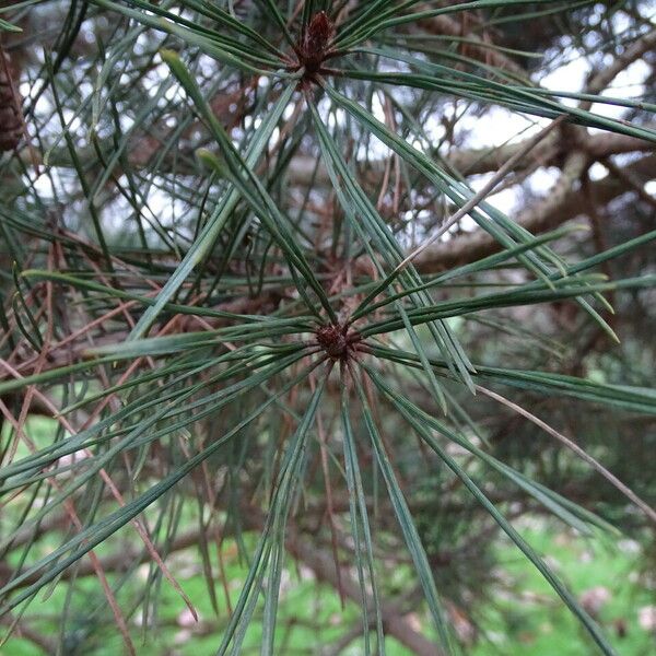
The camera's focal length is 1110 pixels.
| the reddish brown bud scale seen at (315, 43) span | 14 millimetres |
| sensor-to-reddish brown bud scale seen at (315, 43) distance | 239 millimetres |
